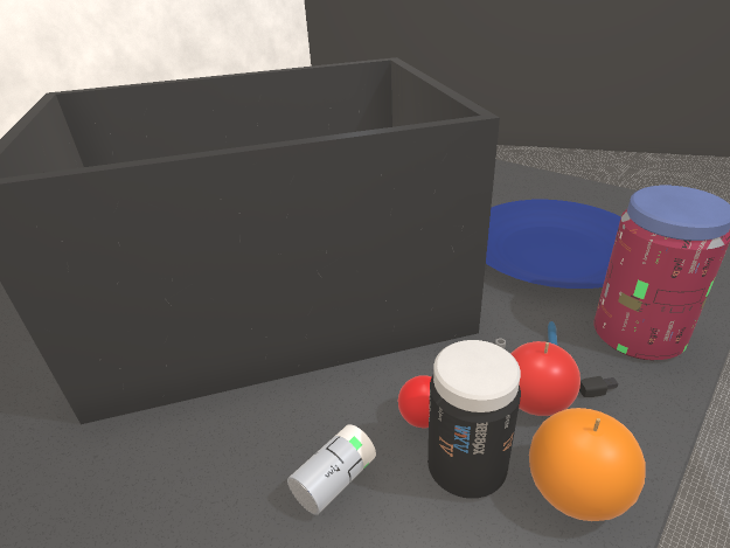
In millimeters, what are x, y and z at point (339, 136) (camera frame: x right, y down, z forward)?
(-19, -102, 381)

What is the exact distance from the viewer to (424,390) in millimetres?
402

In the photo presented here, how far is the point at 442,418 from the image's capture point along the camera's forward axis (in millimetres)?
330

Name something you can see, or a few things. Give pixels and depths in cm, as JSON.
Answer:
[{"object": "jar", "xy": [662, 270], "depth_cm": 41.8}, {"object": "battery", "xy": [332, 469], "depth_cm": 35.9}, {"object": "plug", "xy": [597, 386], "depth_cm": 43.4}]

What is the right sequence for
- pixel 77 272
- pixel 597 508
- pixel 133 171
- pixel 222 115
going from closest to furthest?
pixel 597 508 < pixel 133 171 < pixel 77 272 < pixel 222 115

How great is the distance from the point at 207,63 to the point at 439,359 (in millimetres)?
818

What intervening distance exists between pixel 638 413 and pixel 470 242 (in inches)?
8.03

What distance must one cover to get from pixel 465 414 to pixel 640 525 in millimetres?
155

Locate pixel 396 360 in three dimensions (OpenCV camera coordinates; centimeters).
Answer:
(3.1, 8.5, 49.4)

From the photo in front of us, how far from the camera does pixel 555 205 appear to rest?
713 millimetres

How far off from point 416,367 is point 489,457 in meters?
0.16

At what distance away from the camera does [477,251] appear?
464mm

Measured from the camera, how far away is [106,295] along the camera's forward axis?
39.2 cm

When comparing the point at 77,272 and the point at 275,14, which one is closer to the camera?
the point at 77,272

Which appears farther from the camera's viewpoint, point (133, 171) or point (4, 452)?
point (4, 452)

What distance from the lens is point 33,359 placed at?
1.726 ft

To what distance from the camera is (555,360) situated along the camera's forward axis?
401 mm

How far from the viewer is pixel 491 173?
0.42 metres
